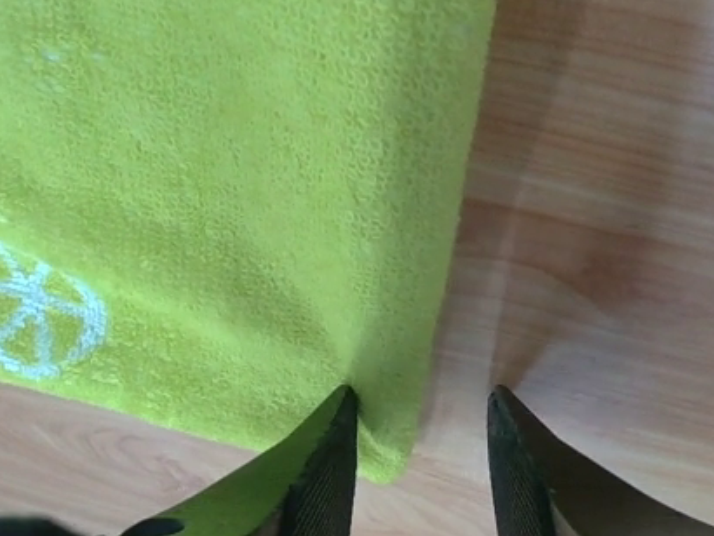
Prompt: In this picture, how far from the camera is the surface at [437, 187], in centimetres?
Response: As far as I can tell, the surface at [437, 187] is 11.4 centimetres from the camera.

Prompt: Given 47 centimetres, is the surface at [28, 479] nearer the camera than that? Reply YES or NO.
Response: YES

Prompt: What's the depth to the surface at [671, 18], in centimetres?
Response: The surface at [671, 18] lies at roughly 9.7 centimetres from the camera.

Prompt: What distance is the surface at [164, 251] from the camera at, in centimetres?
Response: In this image, the depth of the surface at [164, 251] is roughly 13.5 centimetres.

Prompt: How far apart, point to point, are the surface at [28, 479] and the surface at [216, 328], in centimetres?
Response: The distance from the surface at [28, 479] to the surface at [216, 328] is 12.4 centimetres.

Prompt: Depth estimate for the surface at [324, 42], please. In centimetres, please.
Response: The depth of the surface at [324, 42] is 10.4 centimetres.

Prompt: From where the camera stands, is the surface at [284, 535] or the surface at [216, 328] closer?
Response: Out of the surface at [284, 535] and the surface at [216, 328], closest to the camera is the surface at [284, 535].

